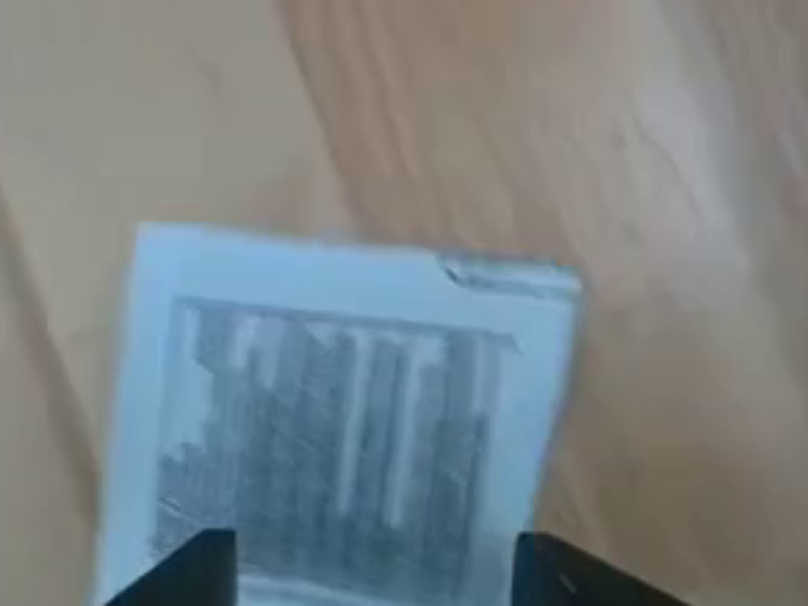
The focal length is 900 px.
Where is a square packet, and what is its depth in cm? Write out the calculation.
Pixel: (333, 452)
Edges: (110, 428), (538, 482)
Apparent size = sqrt((538 - 110)^2 + (482 - 428)^2) = 431 px
Actual size: about 5.7 cm
Distance = focal length * actual size / apparent size = 900 * 5.7 / 431 = 11.9 cm
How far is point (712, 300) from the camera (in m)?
0.110
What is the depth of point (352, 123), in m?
0.115
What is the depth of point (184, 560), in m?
0.096
